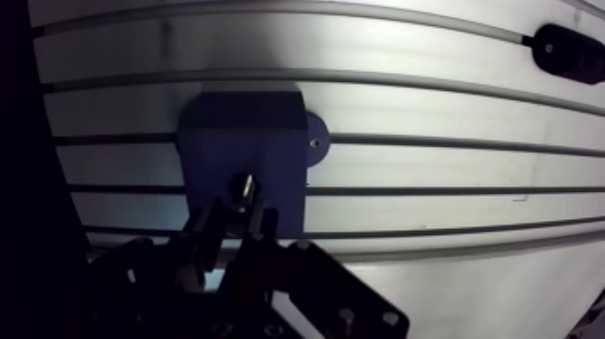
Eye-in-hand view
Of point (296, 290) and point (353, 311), point (353, 311) is higher.
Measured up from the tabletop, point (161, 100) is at zero millimetres.
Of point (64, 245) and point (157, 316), point (157, 316) is higher.
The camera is two hundred forty-five millimetres above the tabletop.
